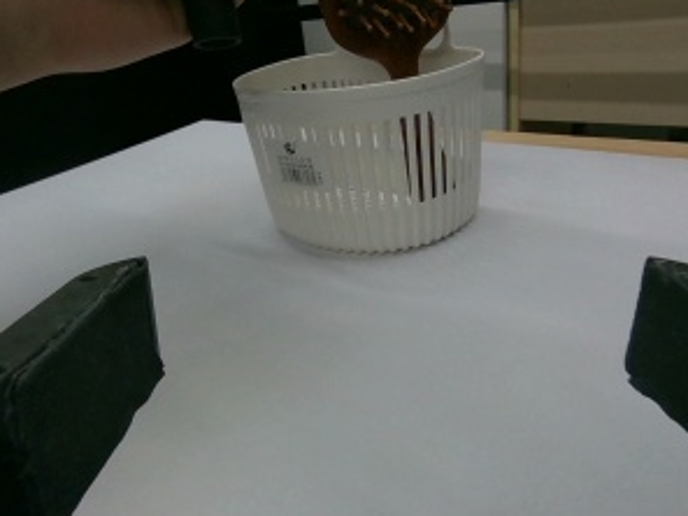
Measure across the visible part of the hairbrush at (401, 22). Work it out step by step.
Physical size ≈ 6.8 cm
Endpoints: (326, 22), (445, 22)
Size in pixels = 445 - 326 = 119 px
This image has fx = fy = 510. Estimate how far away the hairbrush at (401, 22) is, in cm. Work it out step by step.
Distance from the camera = focal length × physical size / size in pixels = 510 × 6.8 / 119 = 29.1 cm
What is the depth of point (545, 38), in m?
1.341
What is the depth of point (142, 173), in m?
0.528
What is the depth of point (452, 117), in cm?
27.7
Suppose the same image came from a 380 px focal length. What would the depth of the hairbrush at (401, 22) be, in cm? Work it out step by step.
Distance from the camera = focal length × physical size / size in pixels = 380 × 6.8 / 119 = 21.7 cm
